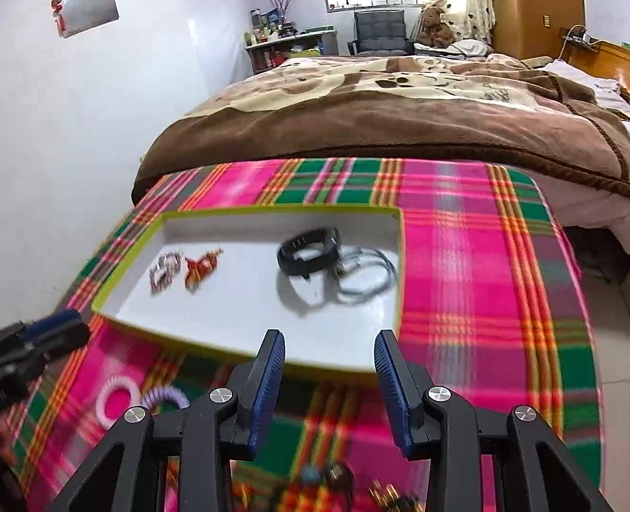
camera range gap the spot at [324, 28] over the tray at pixel [135, 260] ... 1899 mm
the spot at [534, 143] z distance from camera ... 510 mm
viewer distance to the spot at [389, 98] ... 755 mm
the spot at [102, 141] distance to camera ... 1178 mm
the spot at [142, 139] camera depth ... 1436 mm
point-to-point distance the spot at [142, 139]–the tray at pixel [135, 260] ... 1572 mm
